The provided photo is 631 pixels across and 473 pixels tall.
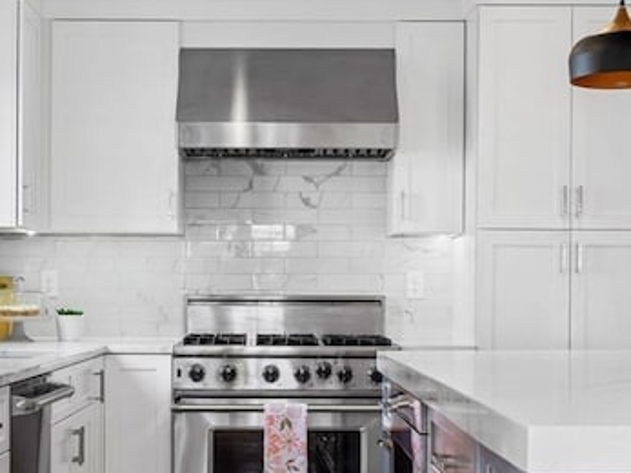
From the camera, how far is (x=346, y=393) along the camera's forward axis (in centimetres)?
429

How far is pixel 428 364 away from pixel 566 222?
2.09m

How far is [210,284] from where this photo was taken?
16.2ft

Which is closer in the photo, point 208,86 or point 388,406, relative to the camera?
point 388,406

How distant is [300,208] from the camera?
4.96 metres

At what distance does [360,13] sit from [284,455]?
1968 millimetres

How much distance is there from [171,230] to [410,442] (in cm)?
219

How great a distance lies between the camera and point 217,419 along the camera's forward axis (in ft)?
14.0

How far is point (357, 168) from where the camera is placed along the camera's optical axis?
499 centimetres

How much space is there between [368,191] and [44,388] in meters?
2.28

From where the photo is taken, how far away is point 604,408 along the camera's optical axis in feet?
5.05

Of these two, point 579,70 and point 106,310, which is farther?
point 106,310

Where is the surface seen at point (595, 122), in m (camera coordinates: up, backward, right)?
(0.48, -4.58, 1.19)

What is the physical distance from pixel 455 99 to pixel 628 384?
9.27 feet

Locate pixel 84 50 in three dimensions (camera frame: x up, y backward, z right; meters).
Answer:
(0.82, -4.62, -1.02)

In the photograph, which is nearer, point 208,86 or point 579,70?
point 579,70

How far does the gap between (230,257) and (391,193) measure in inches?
32.4

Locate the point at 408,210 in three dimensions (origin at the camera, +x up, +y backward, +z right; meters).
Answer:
(0.11, -4.66, 0.41)

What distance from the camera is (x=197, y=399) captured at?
168 inches

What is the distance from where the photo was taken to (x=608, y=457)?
1298 mm

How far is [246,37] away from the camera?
4691 mm
